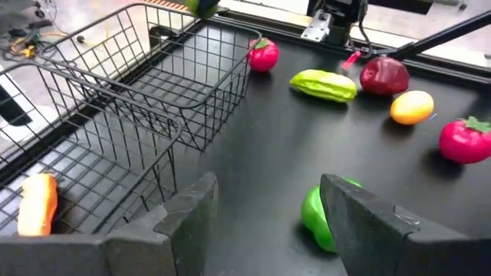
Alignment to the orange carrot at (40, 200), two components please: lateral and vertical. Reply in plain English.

In the plane at right angles to the fingers, the tool must move to align with the orange carrot at (40, 200) by 26.9 cm left and 12.0 cm down.

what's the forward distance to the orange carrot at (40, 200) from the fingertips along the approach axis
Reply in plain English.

The approach depth from the fingertips to the orange carrot at (40, 200) is about 16.5 cm.

